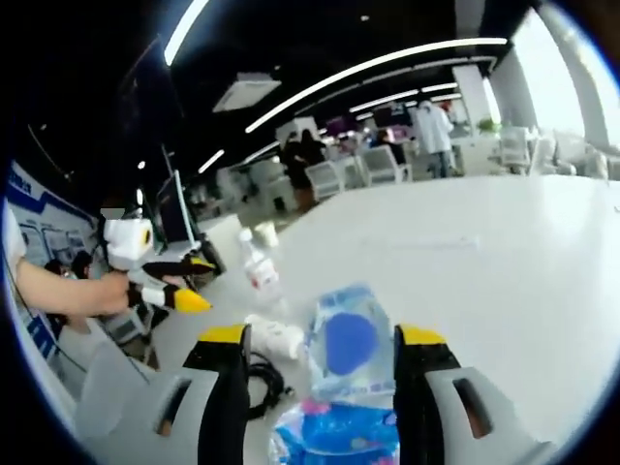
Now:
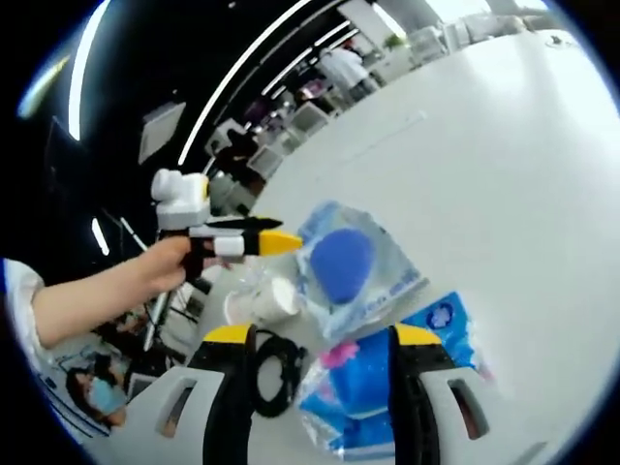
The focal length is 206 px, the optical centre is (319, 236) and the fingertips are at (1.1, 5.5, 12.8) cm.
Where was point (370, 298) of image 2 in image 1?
[357, 383]
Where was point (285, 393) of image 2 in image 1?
[263, 410]
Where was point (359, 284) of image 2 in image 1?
[355, 366]
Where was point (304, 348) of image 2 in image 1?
[292, 388]
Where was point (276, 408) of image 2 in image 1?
[256, 414]
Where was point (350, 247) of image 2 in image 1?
[361, 334]
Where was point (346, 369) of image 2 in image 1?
[315, 419]
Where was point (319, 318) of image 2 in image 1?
[313, 373]
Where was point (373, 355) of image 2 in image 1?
[339, 419]
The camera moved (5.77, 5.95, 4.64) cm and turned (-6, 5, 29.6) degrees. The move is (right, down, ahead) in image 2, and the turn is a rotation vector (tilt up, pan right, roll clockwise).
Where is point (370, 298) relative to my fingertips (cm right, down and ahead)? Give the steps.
Same point in image 1: (357, 383)
Lens distortion: too large to triangulate
Depth ≈ 17.9 cm
Right of the camera ≈ 4.7 cm
Down from the camera ≈ 5.7 cm
Offset = (right, down, depth) - fingertips = (4.7, 5.7, 17.9) - (1.1, 5.5, 12.8) = (3.6, 0.2, 5.1) cm
If I closed now, would that point be between the fingertips? no
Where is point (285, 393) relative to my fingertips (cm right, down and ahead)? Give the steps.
Same point in image 1: (263, 410)
Lens distortion: too large to triangulate
Depth ≈ 15.8 cm
Right of the camera ≈ -3.4 cm
Down from the camera ≈ 15.7 cm
Offset = (right, down, depth) - fingertips = (-3.4, 15.7, 15.8) - (1.1, 5.5, 12.8) = (-4.5, 10.2, 3.0) cm
If I closed now, would that point be between the fingertips? no
